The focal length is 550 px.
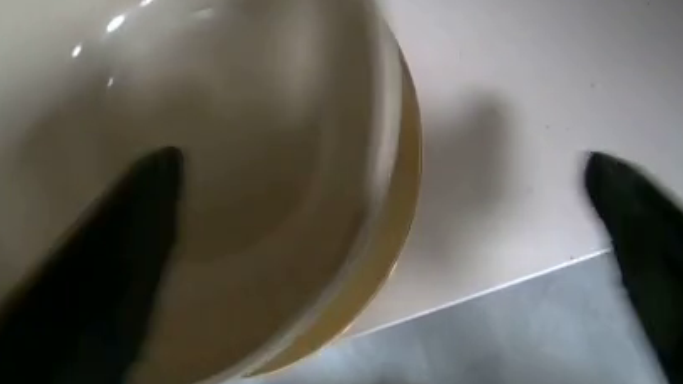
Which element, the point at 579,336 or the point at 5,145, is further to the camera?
the point at 579,336

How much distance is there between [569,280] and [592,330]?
0.05 meters

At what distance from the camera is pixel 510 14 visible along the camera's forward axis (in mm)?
186

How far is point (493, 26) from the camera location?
18.7cm

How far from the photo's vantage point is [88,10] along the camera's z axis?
185 mm

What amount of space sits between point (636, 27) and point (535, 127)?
44mm

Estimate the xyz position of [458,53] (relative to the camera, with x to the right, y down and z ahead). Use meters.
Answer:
(0.040, -0.048, 0.190)

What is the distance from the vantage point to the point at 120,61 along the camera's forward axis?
195 millimetres

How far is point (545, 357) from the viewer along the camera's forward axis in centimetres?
55.9

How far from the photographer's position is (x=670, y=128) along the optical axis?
0.556ft

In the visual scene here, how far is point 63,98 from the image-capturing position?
0.19m

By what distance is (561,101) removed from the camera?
0.18 m

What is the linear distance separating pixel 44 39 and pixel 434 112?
0.13m

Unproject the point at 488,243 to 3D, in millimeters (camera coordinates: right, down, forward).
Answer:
(49, 17, 186)

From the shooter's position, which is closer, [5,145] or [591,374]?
[5,145]

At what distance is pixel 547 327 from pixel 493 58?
444 mm

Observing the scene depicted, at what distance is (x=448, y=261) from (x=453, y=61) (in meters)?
0.07

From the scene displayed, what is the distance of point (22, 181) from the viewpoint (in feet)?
0.61

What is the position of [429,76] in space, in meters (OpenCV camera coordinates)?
(0.031, -0.040, 0.191)

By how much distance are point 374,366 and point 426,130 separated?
0.47m

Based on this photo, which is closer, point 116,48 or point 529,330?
point 116,48
